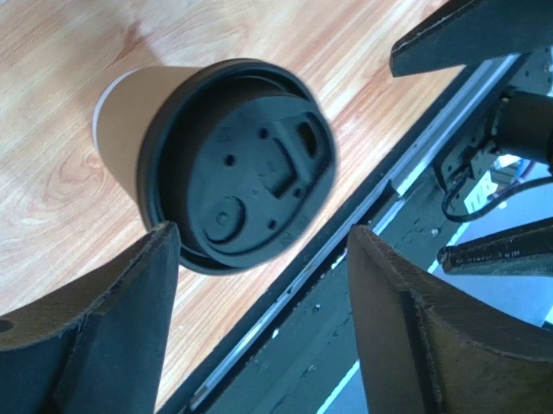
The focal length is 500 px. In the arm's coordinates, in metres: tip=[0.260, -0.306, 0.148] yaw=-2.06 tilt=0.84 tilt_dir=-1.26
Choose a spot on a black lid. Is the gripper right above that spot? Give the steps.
Black lid: pixel (236, 167)
Going straight down, the gripper lands at: (205, 204)
Offset right in the image ≈ 0.014 m
Offset up in the image ≈ 0.011 m
Image right, in the arm's axes = (cos(yaw), sin(yaw)) = (cos(-2.06), sin(-2.06)) = (-0.470, -0.883)
Image up, in the arm's axes = (-sin(yaw), cos(yaw)) = (0.883, -0.470)
Move = offset right × image right + offset up × image up = 0.014 × (-0.470, -0.883) + 0.011 × (0.883, -0.470) = (0.003, -0.018) m
Goal = tip + move = (0.260, -0.306) + (0.003, -0.018) = (0.263, -0.324) m
Distance to move = √(0.003² + (-0.018)²) = 0.018 m
Lined up (within 0.02 m)? 0.018 < 0.02, so yes
